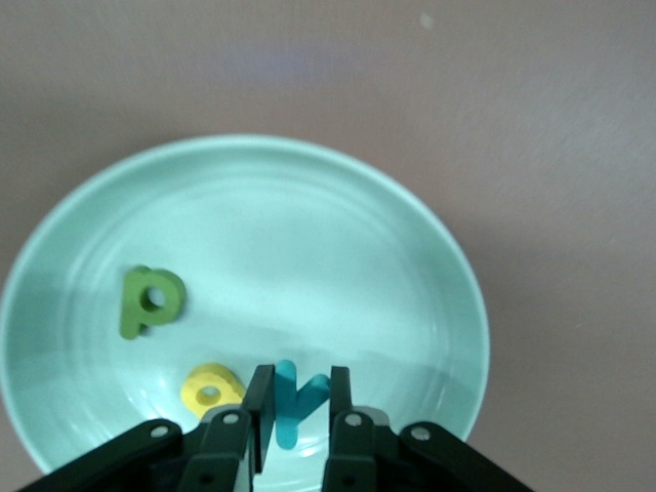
From the camera, how far is the green plate at (x=410, y=256)? Answer: roughly 16.8 cm
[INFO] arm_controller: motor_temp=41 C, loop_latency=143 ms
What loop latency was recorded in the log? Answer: The log recorded a loop latency of 143 ms.
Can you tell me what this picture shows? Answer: A black gripper reaches over a pale mint-green plate holding green, yellow and blue letter-like pieces, on a plain brownish-grey surface.
Please give distance of point (x=473, y=311) from point (x=521, y=243). Answer: roughly 4.5 cm
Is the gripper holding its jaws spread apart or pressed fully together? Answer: The jaws are spread apart, with a gap between them.
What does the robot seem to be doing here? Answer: It seems to be picking up or placing a blue letter-shaped piece on the plate.
